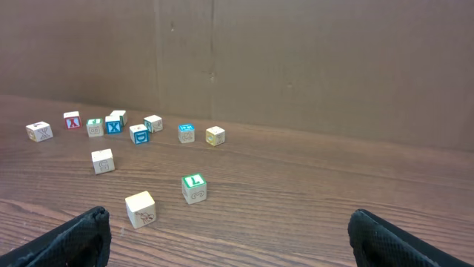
Would nudging the small wooden cube at (38, 130) leftward in the camera's view give it more room from the pale wooden cube at (215, 133)?
Answer: Yes.
A hand sweeping in sideways from the left side of the frame would come level with which one first, the pale wooden cube at (215, 133) or the small wooden cube at (38, 130)?
Answer: The small wooden cube.
